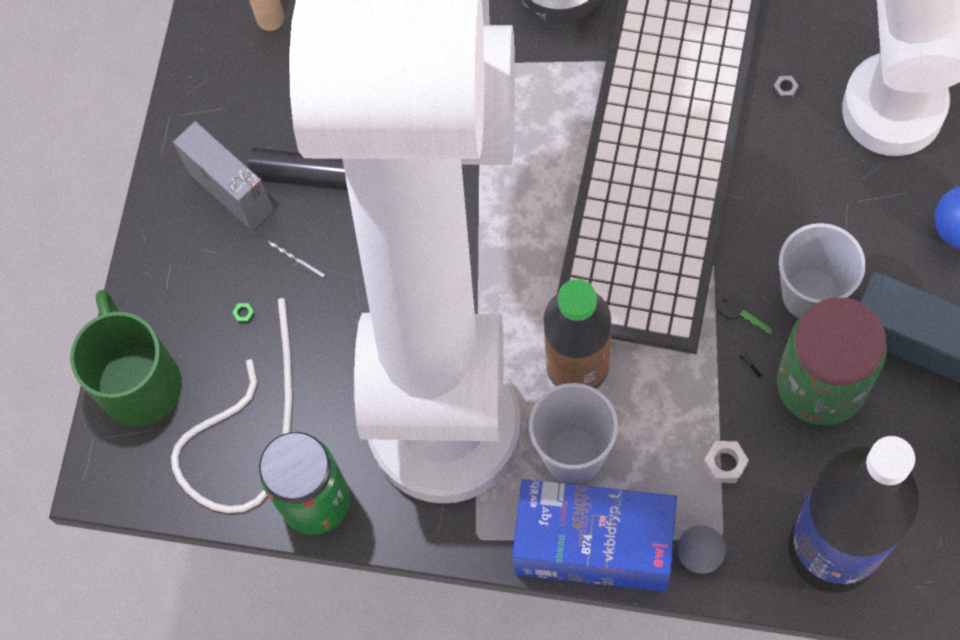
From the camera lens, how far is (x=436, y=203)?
45.74 inches

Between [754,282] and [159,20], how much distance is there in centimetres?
146.4

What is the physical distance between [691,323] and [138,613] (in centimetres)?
119.4

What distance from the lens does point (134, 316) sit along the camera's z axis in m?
1.510

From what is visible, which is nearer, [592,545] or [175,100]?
[592,545]

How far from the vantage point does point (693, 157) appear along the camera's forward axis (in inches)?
63.46

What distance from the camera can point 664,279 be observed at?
1572mm

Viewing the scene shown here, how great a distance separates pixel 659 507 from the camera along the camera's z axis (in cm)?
144.9

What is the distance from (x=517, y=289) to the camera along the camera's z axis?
1.595 m

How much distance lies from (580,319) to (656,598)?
261 millimetres

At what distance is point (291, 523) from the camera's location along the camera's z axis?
1505 millimetres

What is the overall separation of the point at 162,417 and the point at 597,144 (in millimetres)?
459

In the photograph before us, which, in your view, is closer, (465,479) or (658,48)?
(465,479)

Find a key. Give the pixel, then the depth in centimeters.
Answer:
(737,310), 157.5 centimeters

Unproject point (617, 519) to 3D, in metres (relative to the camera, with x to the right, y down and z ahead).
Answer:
(0.111, 0.161, 1.448)

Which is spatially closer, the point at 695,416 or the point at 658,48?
the point at 695,416

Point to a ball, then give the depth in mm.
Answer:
(701, 549), 1471 mm

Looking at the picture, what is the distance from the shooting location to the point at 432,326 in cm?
127.8

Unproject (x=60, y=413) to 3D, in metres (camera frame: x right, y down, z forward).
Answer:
(-0.603, 0.134, 2.575)
